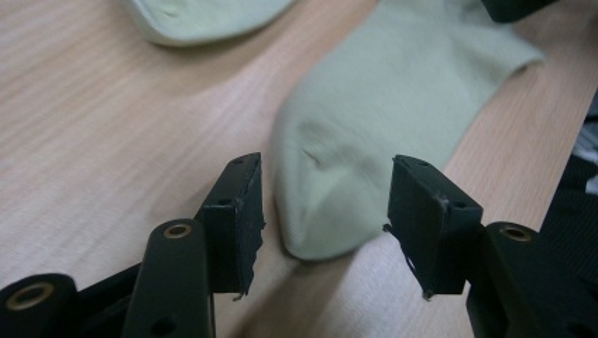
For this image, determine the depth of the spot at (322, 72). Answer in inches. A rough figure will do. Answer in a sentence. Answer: The spot at (322, 72) appears at a camera distance of 6 inches.
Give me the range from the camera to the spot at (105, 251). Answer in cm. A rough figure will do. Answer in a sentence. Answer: The estimated depth of the spot at (105, 251) from the camera is 10 centimetres.
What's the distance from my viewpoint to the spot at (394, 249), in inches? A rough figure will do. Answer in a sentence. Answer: Looking through the camera, the spot at (394, 249) is about 5 inches away.
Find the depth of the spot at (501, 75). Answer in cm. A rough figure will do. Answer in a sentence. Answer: Seen from the camera, the spot at (501, 75) lies at a depth of 15 centimetres.
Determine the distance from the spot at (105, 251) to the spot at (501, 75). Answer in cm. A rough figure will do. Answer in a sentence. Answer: From the spot at (105, 251) to the spot at (501, 75) it is 19 centimetres.
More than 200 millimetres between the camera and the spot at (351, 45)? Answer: No
